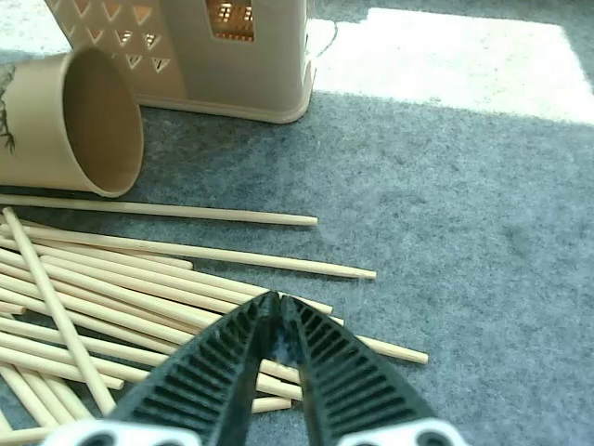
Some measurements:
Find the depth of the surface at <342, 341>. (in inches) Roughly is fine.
Estimated at 4 inches.
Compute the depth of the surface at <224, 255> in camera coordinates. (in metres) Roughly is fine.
The camera is 0.21 metres from the surface at <224, 255>.
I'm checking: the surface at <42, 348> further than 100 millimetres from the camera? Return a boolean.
True
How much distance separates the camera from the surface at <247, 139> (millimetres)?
Maybe 257 millimetres.
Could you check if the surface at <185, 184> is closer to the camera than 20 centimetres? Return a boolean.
False
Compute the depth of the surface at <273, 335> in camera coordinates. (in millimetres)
Roughly 122 millimetres from the viewpoint.
